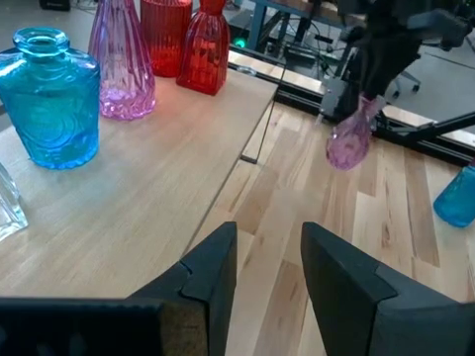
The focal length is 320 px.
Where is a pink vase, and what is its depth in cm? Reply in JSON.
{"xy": [346, 144], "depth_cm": 45.1}
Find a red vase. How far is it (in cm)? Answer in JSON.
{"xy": [206, 52], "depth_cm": 36.5}
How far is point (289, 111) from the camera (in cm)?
70.5
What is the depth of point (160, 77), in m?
0.401
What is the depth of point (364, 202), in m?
0.533
